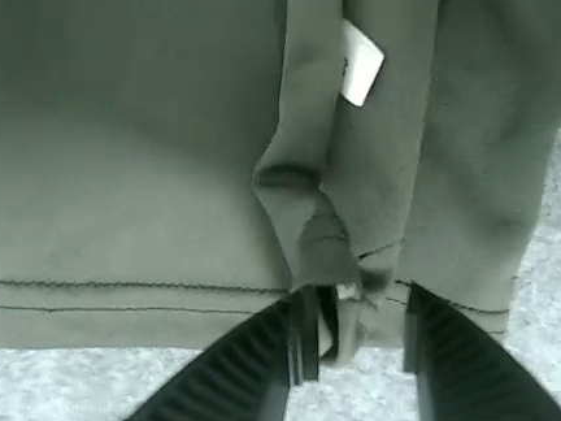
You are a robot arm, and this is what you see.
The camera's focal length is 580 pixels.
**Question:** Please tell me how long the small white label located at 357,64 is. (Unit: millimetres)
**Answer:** 17 mm

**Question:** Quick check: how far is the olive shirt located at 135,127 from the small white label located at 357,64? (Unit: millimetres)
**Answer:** 57 mm

